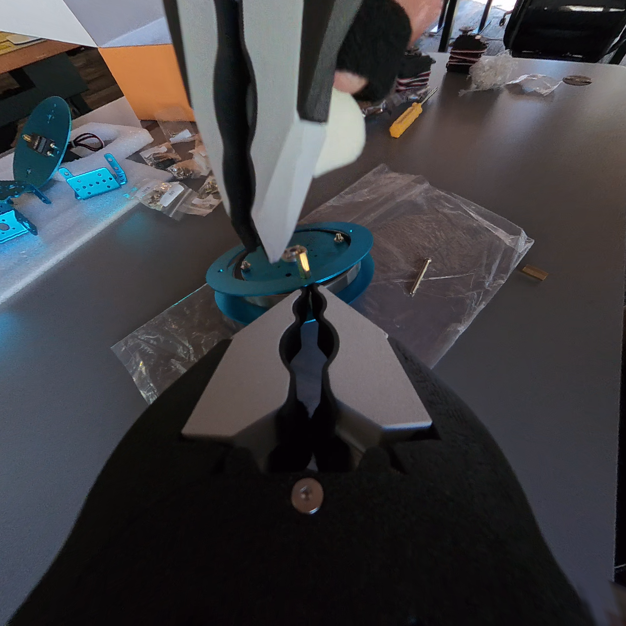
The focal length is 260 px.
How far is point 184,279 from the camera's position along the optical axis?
23.0 centimetres

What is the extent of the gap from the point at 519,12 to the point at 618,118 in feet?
6.162

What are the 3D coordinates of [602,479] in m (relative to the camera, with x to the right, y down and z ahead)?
(0.147, 0.085, 0.134)

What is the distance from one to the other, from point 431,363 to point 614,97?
478 millimetres

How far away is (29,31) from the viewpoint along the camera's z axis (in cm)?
36.6

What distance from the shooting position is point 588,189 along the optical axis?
0.826ft

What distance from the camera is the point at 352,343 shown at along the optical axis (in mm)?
93

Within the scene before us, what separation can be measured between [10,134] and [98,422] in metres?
1.249

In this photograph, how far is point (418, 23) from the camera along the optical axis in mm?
100

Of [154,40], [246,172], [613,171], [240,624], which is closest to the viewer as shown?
[240,624]

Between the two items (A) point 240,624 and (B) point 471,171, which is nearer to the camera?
(A) point 240,624

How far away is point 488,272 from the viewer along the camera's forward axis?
209 millimetres

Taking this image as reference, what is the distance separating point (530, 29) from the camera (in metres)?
1.428

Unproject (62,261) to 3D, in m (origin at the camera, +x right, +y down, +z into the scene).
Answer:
(-0.242, -0.050, 0.254)

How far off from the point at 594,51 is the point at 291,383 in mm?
2384

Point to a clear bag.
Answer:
(440, 220)

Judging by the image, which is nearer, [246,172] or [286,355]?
[286,355]

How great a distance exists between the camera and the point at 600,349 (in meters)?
0.169
